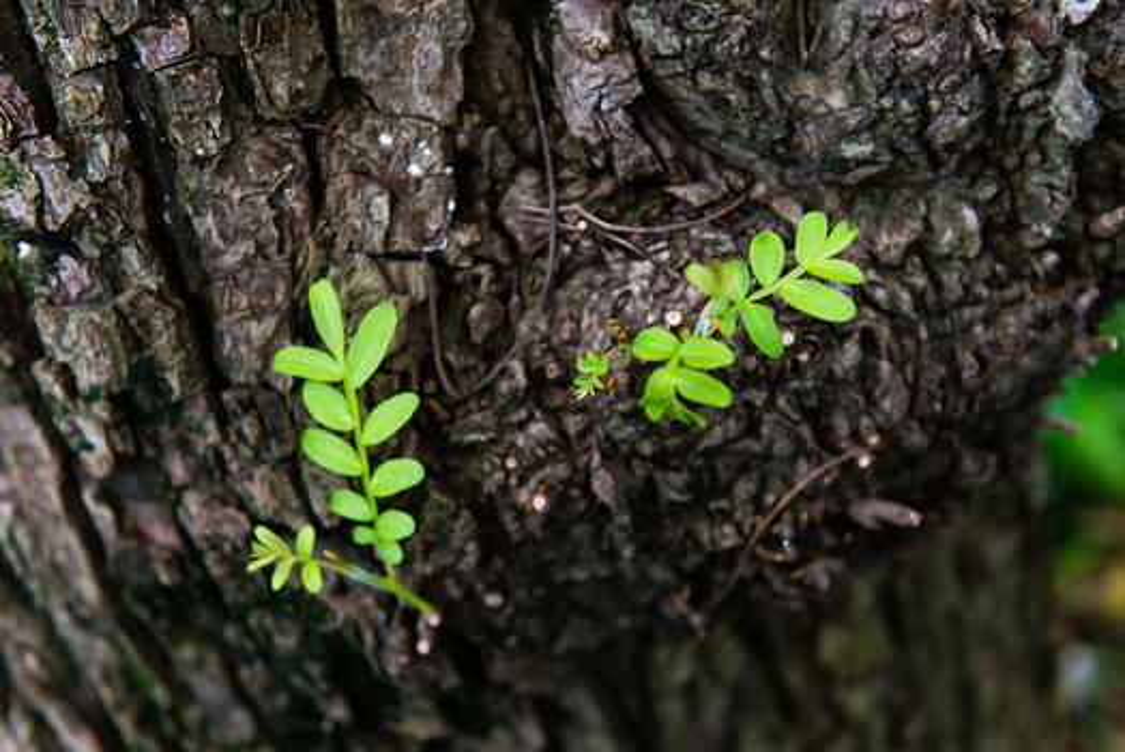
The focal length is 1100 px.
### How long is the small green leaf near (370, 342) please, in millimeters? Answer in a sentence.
The true length of the small green leaf near (370, 342), not its pixel size, is 15 millimeters.

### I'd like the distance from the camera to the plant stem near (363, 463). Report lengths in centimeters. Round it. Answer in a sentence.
The plant stem near (363, 463) lies at roughly 18 centimeters from the camera.

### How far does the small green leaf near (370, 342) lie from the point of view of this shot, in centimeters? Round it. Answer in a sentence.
From where the picture was taken, the small green leaf near (370, 342) is about 18 centimeters away.

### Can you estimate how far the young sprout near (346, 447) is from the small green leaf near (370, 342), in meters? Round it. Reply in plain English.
Straight-line distance, the small green leaf near (370, 342) to the young sprout near (346, 447): 0.02 meters.

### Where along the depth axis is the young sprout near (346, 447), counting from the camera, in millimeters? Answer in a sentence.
From the viewpoint of this photo, the young sprout near (346, 447) is 179 millimeters away.

